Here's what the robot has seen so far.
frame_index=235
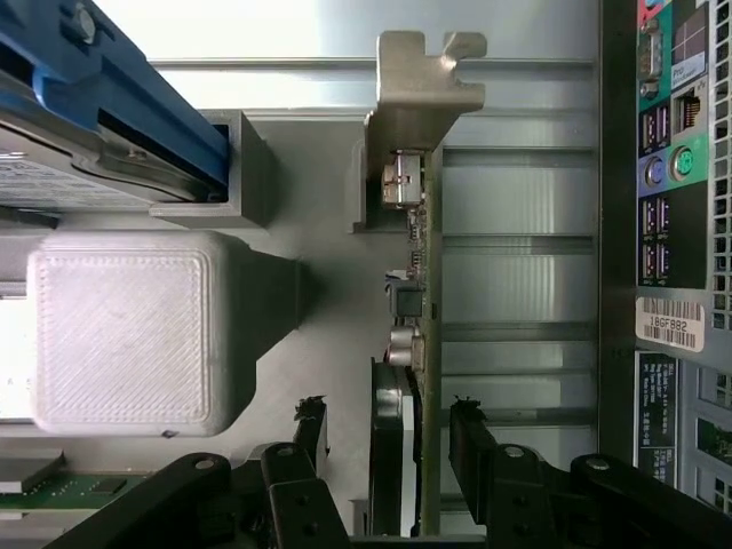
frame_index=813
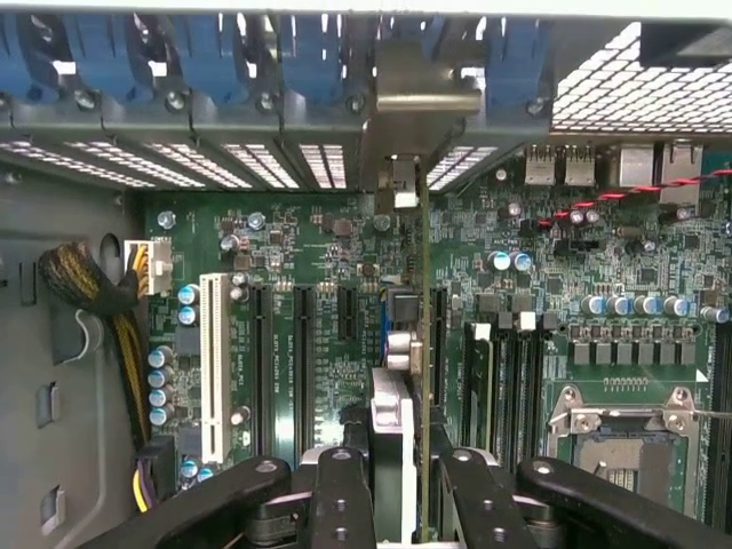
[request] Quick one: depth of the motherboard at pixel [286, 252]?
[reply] 212 millimetres.
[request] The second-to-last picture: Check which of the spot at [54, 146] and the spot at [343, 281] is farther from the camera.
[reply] The spot at [343, 281].
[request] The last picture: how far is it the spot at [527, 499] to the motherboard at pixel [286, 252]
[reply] 150 millimetres.
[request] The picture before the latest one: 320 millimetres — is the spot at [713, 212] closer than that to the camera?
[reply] Yes.
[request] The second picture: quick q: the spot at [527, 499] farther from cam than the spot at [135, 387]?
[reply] No.
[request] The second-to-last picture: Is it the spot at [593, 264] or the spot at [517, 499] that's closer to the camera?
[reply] The spot at [517, 499].
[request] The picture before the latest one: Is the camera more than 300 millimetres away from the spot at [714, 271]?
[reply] No.
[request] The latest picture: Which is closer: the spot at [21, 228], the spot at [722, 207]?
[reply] The spot at [21, 228].
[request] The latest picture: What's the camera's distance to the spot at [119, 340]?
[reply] 194 millimetres.
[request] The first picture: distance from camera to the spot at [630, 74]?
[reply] 186 millimetres.
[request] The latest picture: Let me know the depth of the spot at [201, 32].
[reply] 85 millimetres.
